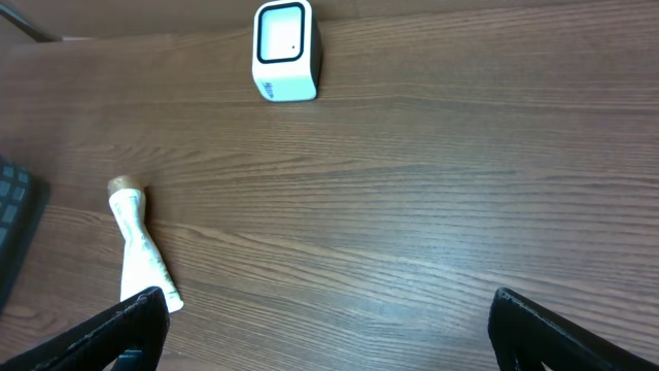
Is the pixel column number of the tube near (139,253) higher than that of the image's centre column? Answer: No
Which would a vertical shutter slit moving right-to-left across the frame expose first, the scanner near (285,51) or the tube near (139,253)? Answer: The scanner
When a scanner sweeps this picture from top to bottom, does it reach the tube near (139,253) earlier than the scanner near (285,51)? Answer: No
